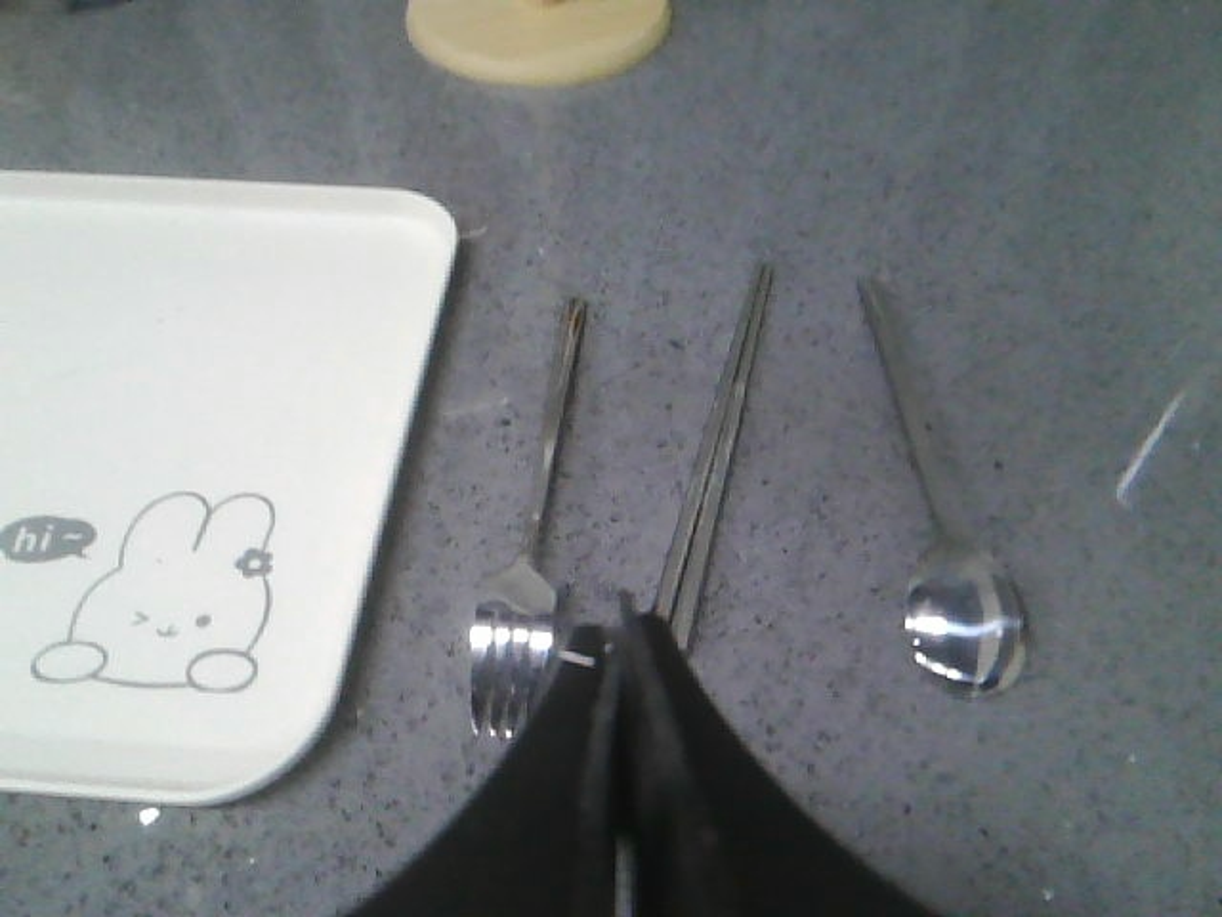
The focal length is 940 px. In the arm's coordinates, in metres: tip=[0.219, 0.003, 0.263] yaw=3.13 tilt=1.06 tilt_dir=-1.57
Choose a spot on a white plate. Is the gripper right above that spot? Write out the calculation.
White plate: at (214, 342)
Going straight down, the gripper lands: below the picture
Error right in the picture ≈ -0.161 m
Error up in the picture ≈ 0.216 m
Picture right, in the arm's axes = (cos(yaw), sin(yaw)) = (cos(3.13), sin(3.13)) = (-1.000, 0.012)
Picture up, in the arm's axes = (-sin(yaw), cos(yaw)) = (-0.012, -1.000)
Move = error right * picture right + error up * picture up = -0.161 * (-1.000, 0.012) + 0.216 * (-0.012, -1.000) = (0.158, -0.218) m
Target = tip + move = (0.219, 0.003) + (0.158, -0.218) = (0.377, -0.215) m
Distance to move = sqrt(0.158^2 + (-0.218)^2) = 0.269 m
Lined up (within 0.02 m)? 0.269 >= 0.02, so no
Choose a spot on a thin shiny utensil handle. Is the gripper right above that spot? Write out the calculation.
Thin shiny utensil handle: at (575, 310)
Going straight down, the gripper lands: below the picture
Error right in the picture ≈ -0.020 m
Error up in the picture ≈ 0.235 m
Picture right, in the arm's axes = (cos(yaw), sin(yaw)) = (cos(3.13), sin(3.13)) = (-1.000, 0.012)
Picture up, in the arm's axes = (-sin(yaw), cos(yaw)) = (-0.012, -1.000)
Move = error right * picture right + error up * picture up = -0.020 * (-1.000, 0.012) + 0.235 * (-0.012, -1.000) = (0.017, -0.235) m
Target = tip + move = (0.219, 0.003) + (0.017, -0.235) = (0.236, -0.232) m
Distance to move = sqrt(0.017^2 + (-0.235)^2) = 0.236 m
Lined up (within 0.02 m)? 0.236 >= 0.02, so no
